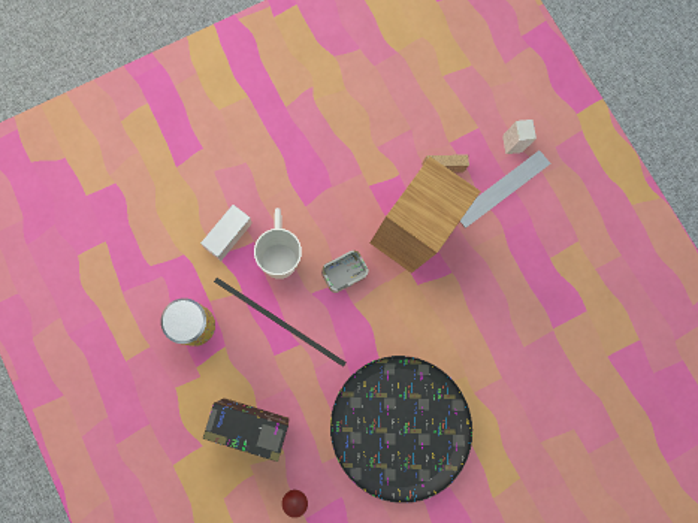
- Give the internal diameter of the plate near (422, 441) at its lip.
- 21.8 cm
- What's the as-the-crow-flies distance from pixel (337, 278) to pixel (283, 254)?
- 9.7 cm
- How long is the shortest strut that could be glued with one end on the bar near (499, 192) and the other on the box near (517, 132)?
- 1.5 cm
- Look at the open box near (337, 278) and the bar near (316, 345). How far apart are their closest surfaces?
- 8.3 cm
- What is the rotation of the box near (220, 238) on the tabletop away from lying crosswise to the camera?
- 52°
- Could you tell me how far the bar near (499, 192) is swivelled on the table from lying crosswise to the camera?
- 37°
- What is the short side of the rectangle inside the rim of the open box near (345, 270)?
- 4.1 cm
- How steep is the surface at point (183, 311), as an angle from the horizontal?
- 0°
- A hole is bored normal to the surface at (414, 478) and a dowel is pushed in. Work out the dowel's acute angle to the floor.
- 88°
